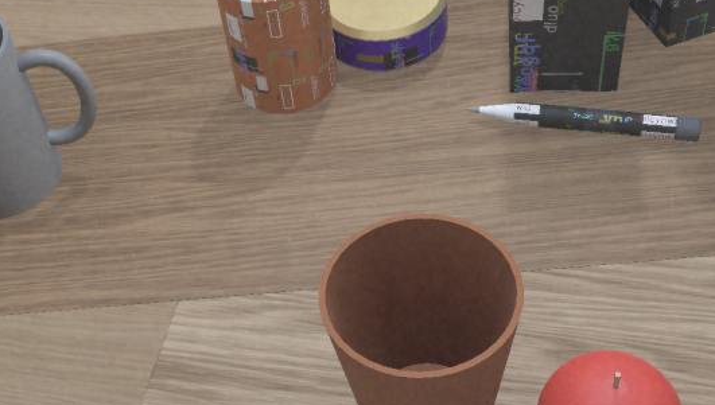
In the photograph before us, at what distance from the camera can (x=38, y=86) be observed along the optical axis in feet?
2.442

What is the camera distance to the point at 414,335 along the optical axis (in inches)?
21.67

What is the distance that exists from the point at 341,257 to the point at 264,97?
0.742 feet

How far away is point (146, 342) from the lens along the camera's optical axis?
5.130 feet

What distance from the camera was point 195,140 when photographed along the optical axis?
2.282 ft

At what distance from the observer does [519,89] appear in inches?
27.42

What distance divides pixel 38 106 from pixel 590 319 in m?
0.350

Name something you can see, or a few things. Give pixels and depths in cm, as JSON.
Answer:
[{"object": "cup", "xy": [423, 323], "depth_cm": 54.5}, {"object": "marker", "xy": [595, 120], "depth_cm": 66.0}, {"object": "can", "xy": [387, 14], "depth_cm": 70.8}, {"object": "jar", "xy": [275, 11], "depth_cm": 63.5}]

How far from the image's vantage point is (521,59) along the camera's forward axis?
2.224 feet

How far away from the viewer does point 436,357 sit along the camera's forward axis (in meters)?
0.561

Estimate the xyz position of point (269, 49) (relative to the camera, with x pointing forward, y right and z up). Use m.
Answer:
(0.656, -0.053, 0.094)

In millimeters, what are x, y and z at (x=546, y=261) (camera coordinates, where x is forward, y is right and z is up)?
(608, 105, -33)

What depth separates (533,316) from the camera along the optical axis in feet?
1.918
